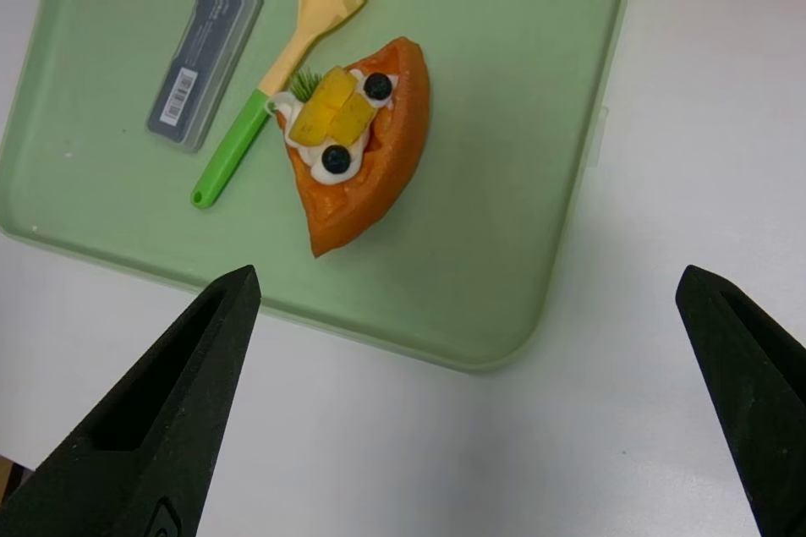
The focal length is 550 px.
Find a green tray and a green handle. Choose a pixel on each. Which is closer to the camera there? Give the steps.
Green tray: pixel (431, 288), depth: about 28.2 cm
Green handle: pixel (232, 149), depth: about 31.2 cm
Depths: 28.2 < 31.2
Closer: green tray
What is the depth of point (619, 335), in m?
0.253
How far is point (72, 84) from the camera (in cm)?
37.1
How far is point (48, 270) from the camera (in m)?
0.364
